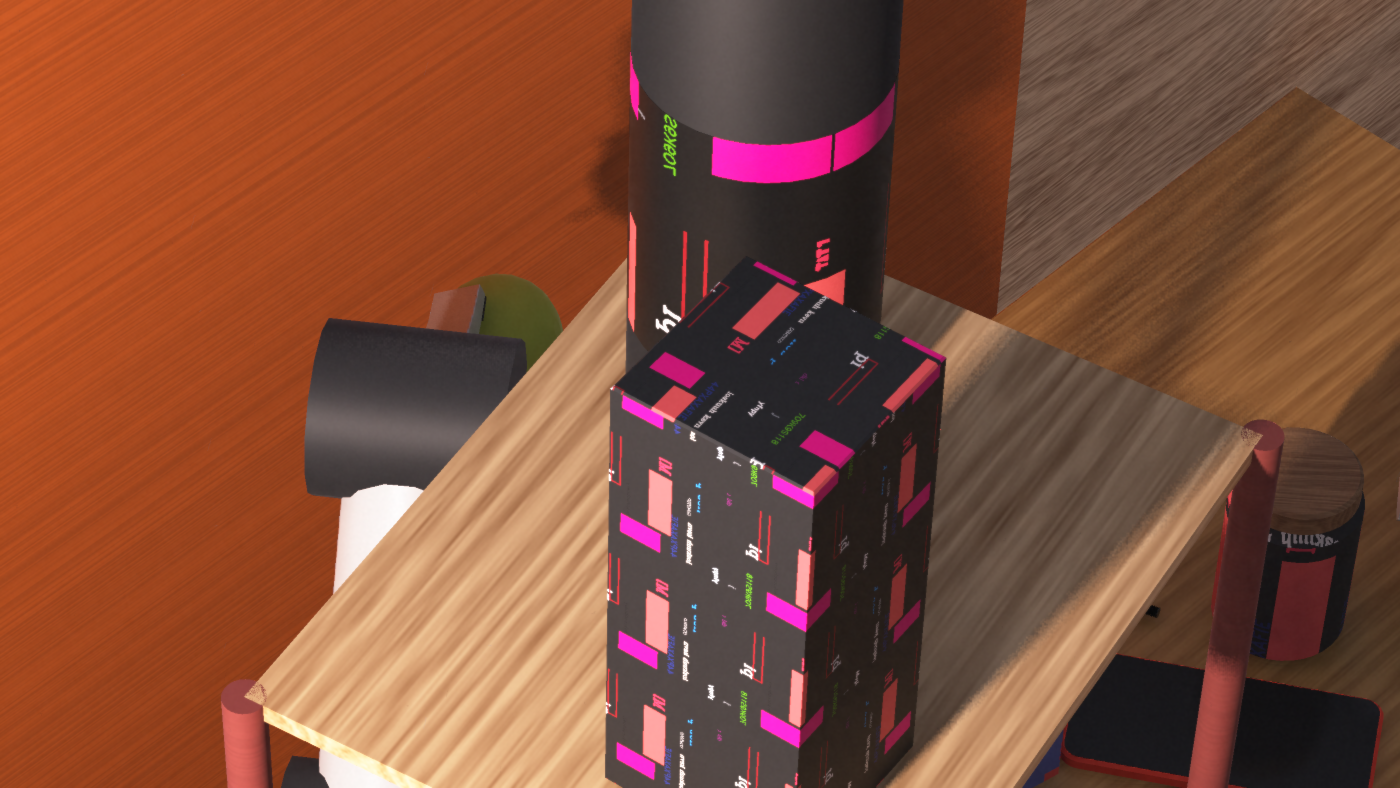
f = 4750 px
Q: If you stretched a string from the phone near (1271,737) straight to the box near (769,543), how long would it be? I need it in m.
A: Roughly 0.98 m in a straight line.
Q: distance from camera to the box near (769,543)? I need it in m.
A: Close to 1.41 m.
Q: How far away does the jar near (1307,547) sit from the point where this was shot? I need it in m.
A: Approximately 2.33 m.
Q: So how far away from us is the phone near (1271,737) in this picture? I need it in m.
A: Depth: 2.35 m.
